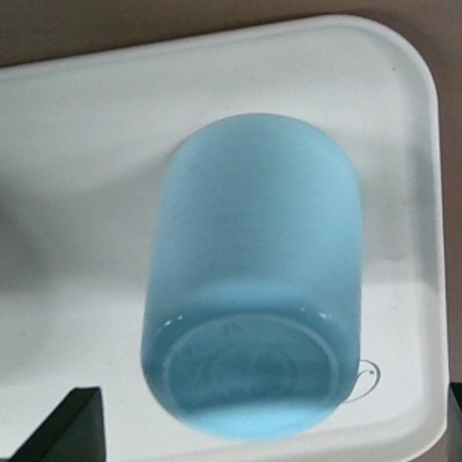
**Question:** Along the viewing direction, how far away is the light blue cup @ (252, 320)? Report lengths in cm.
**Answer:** About 13.5 centimeters from the camera.

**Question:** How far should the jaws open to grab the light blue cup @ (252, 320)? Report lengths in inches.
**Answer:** My estimate is 2.3 inches.

